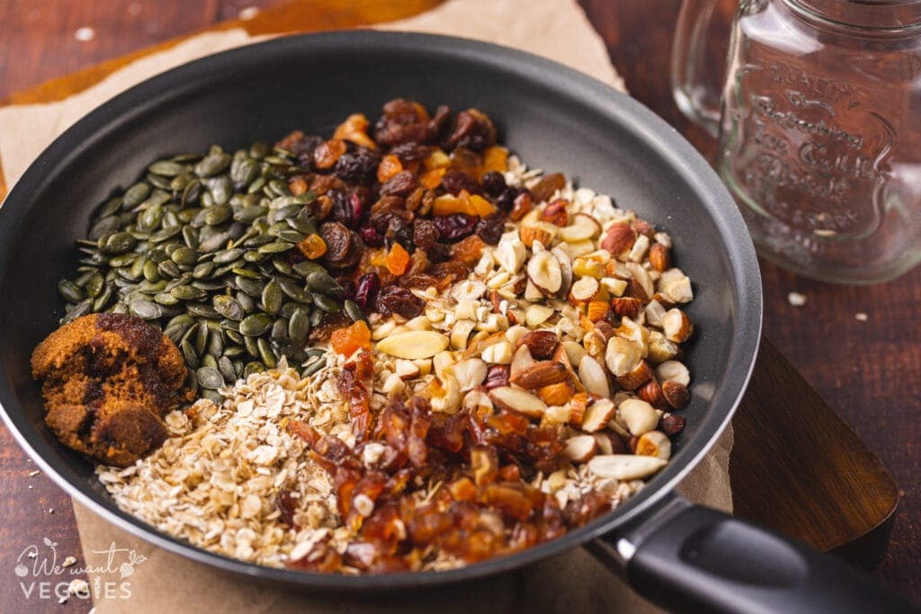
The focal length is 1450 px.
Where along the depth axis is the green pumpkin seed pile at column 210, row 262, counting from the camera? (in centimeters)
56.7 centimetres
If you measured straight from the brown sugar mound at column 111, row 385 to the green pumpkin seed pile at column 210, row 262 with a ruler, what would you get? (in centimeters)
6.8 centimetres
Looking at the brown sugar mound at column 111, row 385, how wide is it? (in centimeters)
5.5 centimetres
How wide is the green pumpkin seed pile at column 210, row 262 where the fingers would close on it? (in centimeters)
11.2 centimetres
